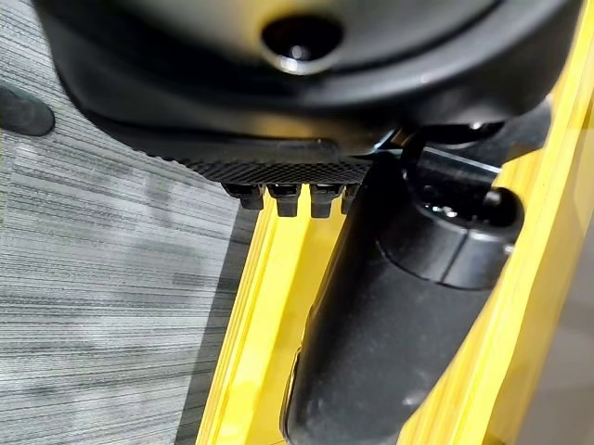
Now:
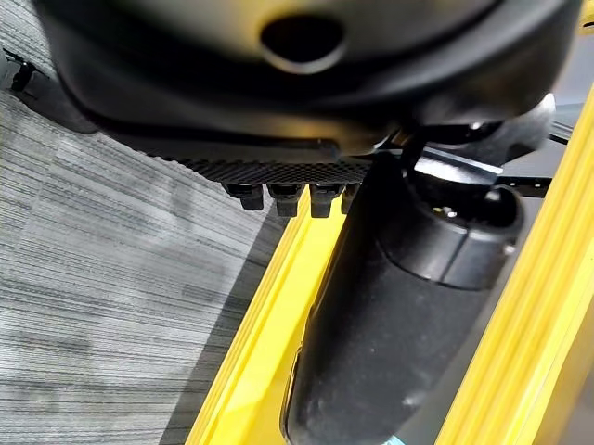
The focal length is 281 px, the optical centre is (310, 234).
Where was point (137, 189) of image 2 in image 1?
[105, 185]
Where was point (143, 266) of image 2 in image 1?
[128, 262]
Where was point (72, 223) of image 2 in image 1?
[47, 230]
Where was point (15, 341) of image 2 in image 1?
[18, 353]
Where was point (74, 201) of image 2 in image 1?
[44, 207]
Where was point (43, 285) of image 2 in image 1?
[32, 295]
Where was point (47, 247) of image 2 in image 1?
[28, 258]
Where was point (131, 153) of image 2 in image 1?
[90, 150]
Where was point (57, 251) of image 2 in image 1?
[38, 260]
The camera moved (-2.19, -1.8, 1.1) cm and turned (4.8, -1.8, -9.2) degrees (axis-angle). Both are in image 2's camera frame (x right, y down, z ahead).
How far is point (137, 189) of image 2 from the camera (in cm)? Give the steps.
In image 1: (105, 185)
Lens distortion: small
With the camera's turn undone = (105, 185) rotated by (-4.8, 1.8, 9.2) degrees = (129, 180)
Parallax in y = 180 - 189 = -9 px, too small to triangulate
Depth ≈ 50.9 cm
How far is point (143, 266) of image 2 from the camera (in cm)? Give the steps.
In image 1: (128, 262)
Lens distortion: small
With the camera's turn undone = (128, 262) rotated by (-4.8, 1.8, 9.2) degrees = (135, 257)
Parallax in y = 257 - 266 = -9 px, too small to triangulate
Depth ≈ 54.0 cm
